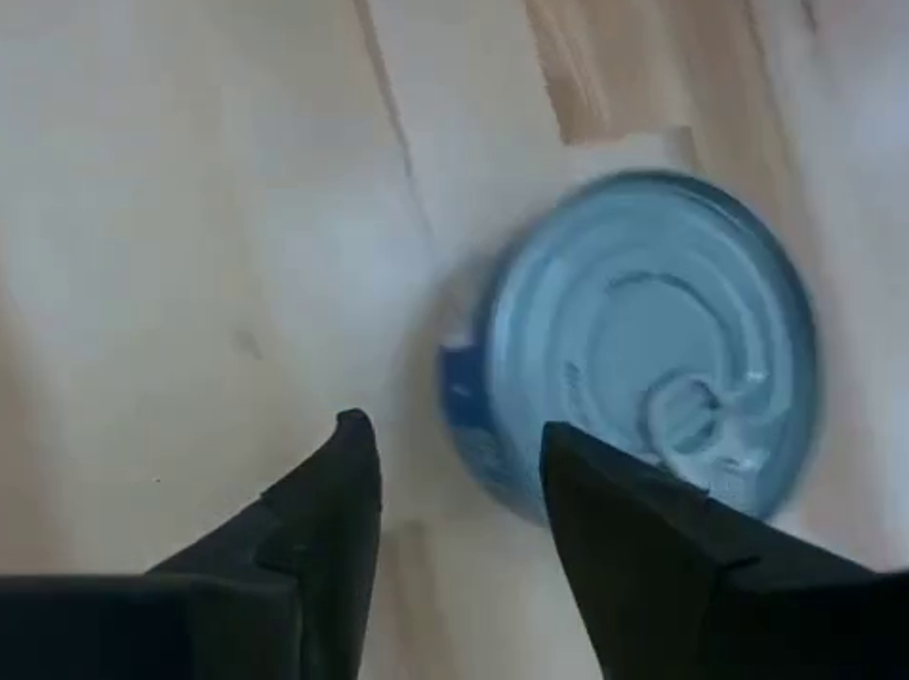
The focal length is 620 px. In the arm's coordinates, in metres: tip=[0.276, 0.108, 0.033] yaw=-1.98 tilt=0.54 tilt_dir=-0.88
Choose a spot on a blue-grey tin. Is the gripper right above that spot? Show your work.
Blue-grey tin: at (635, 336)
Going straight down, the gripper lands at: (413, 438)
Error right in the image ≈ 0.043 m
Error up in the image ≈ 0.023 m
Image right, in the arm's axes = (cos(yaw), sin(yaw)) = (cos(-1.98), sin(-1.98)) = (-0.398, -0.917)
Image up, in the arm's axes = (-sin(yaw), cos(yaw)) = (0.917, -0.398)
Move = error right × image right + error up × image up = 0.043 × (-0.398, -0.917) + 0.023 × (0.917, -0.398) = (0.004, -0.049) m
New position = tip + move = (0.276, 0.108) + (0.004, -0.049) = (0.280, 0.059) m
Distance to move = √(0.004² + (-0.049)²) = 0.049 m
Lined up (within 0.02 m)? 0.049 ≥ 0.02, so no
